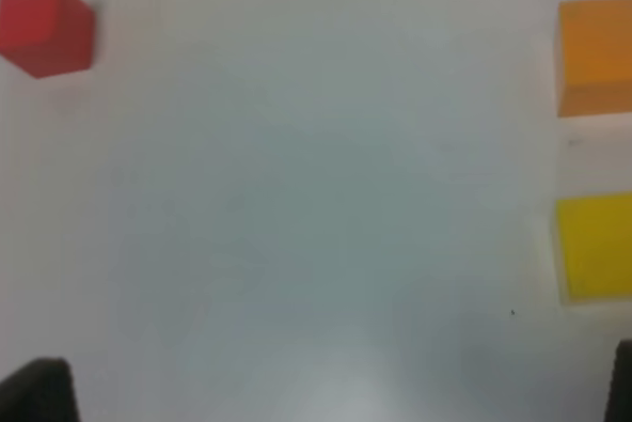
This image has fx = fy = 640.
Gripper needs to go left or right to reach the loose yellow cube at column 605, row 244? Right.
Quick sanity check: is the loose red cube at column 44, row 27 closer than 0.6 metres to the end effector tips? Yes.
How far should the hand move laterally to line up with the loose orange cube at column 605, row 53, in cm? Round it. 12 centimetres right.
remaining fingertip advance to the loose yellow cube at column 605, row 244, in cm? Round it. Approx. 14 centimetres.
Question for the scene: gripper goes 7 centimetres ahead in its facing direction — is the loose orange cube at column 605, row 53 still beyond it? Yes.
